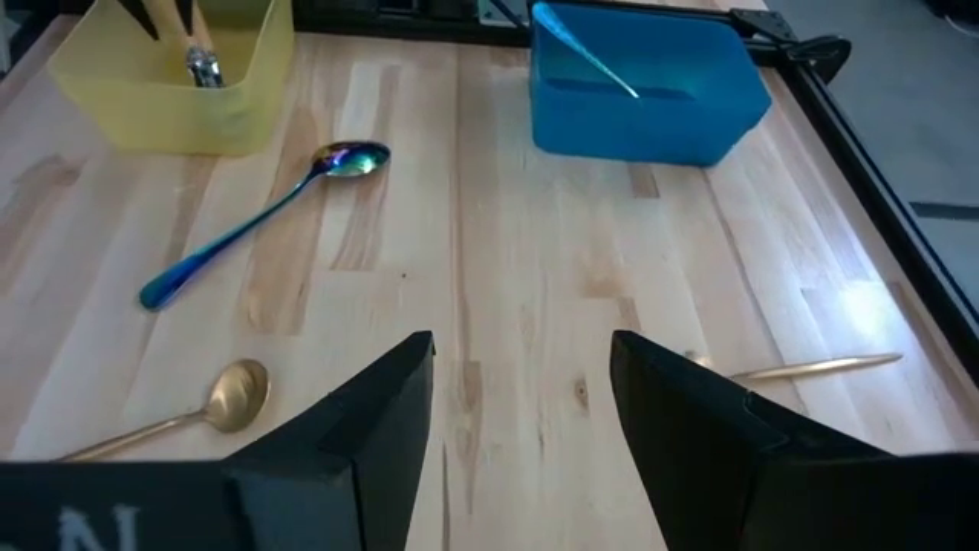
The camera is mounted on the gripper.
Question: If the gripper pulled the teal-handled spoon at (344, 159) sideways toward itself, which way would the teal-handled spoon at (344, 159) slide, left or right, from the camera's view?
Answer: right

Question: Would a person facing the camera need to reach to their left to get the gold spoon at (239, 391)?
Answer: no

Question: Measuring distance in pixels from the image's bottom edge, which of the teal-handled spoon at (344, 159) or the gold spoon at (239, 391) is farther?
Answer: the teal-handled spoon

Question: From the camera's point of view, which way should the gripper move to get away from the gold spoon at (239, 391), right or left?
Answer: right

